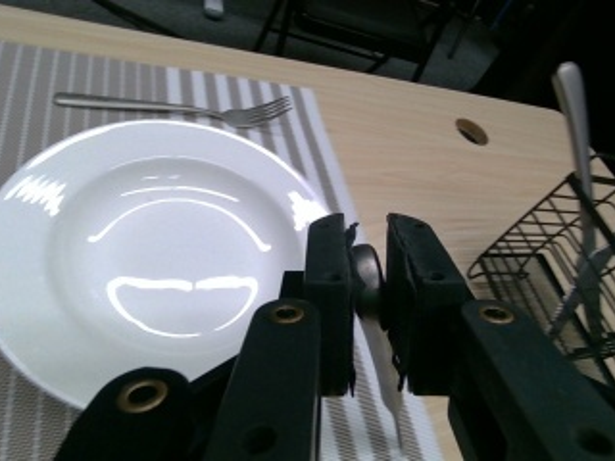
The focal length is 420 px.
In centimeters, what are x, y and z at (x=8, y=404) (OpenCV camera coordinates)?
(-14.9, 8.7, 21.7)

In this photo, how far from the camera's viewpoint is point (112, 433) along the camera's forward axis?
52 mm

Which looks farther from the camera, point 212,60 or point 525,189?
point 525,189

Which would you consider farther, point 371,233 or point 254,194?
point 371,233

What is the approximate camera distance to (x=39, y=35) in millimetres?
374

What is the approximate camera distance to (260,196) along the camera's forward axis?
12.41 inches

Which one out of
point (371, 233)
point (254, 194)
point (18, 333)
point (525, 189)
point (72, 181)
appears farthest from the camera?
point (525, 189)

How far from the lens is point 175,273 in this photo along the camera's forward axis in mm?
280

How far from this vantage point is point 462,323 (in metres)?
0.069

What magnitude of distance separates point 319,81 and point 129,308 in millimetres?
329

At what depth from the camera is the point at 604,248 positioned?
0.285 m

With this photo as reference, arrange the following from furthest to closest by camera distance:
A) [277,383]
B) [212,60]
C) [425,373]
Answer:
[212,60], [425,373], [277,383]

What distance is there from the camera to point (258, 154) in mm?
325

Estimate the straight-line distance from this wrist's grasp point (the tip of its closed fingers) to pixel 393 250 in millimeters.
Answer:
17

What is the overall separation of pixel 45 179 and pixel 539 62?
5.629ft

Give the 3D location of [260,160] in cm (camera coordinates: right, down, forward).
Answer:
(-3.6, -5.4, 32.3)

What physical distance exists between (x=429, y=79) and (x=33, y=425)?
1.953 meters

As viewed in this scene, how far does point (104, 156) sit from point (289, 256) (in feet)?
0.456

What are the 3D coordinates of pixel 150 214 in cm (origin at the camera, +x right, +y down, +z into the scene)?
(-10.9, -1.1, 29.7)

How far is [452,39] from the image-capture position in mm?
2225

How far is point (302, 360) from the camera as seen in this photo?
59mm

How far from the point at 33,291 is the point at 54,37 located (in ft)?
0.876

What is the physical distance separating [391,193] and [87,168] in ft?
0.837

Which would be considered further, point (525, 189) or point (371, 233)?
point (525, 189)

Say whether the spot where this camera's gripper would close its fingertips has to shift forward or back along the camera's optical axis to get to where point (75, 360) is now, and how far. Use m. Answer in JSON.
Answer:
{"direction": "forward", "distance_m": 0.096}

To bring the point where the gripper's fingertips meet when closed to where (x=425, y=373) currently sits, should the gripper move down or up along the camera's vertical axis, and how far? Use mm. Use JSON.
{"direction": "down", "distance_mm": 20}

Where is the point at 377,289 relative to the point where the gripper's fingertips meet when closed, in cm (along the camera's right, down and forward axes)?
(0.0, 0.6, -1.8)
